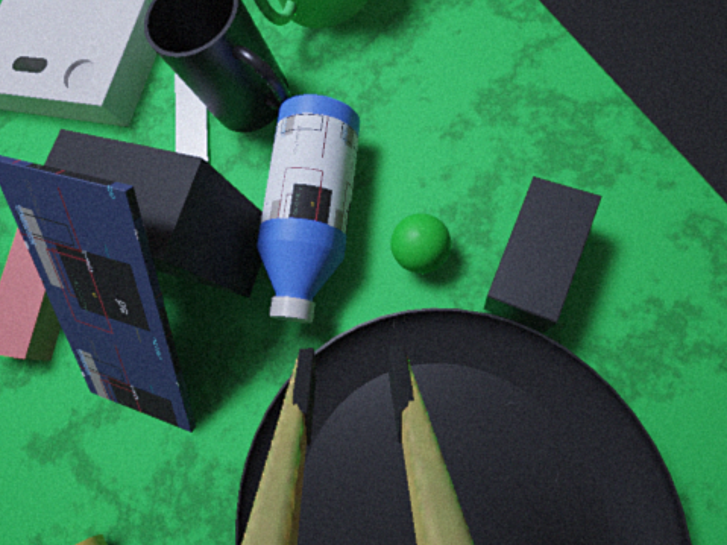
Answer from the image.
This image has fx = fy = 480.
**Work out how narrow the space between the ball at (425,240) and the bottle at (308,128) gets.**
~3.2 centimeters

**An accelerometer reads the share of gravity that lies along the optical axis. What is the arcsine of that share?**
~72 degrees

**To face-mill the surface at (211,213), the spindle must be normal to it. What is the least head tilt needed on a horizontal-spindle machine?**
~0 degrees

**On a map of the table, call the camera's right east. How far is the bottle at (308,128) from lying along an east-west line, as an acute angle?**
~84 degrees

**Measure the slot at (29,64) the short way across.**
~1.7 centimeters

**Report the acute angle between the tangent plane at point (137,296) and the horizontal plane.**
~49 degrees

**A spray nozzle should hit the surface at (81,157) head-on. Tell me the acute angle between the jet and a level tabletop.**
~90 degrees

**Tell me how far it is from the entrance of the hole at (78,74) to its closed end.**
~0.5 centimeters

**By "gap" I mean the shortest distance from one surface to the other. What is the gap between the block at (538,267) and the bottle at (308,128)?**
~10.2 centimeters

